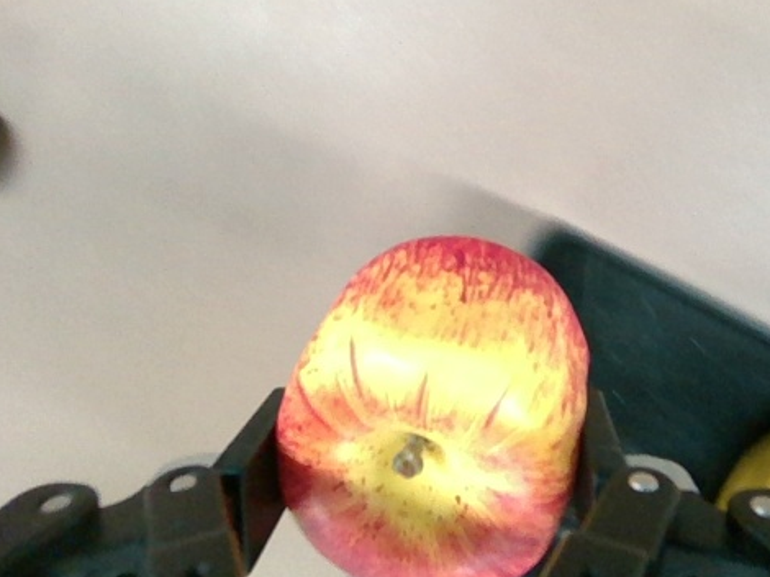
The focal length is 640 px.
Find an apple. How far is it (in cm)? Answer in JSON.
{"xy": [434, 412], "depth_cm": 11.5}
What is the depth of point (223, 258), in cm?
42.0
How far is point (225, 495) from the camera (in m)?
0.113
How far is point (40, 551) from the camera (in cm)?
9.4
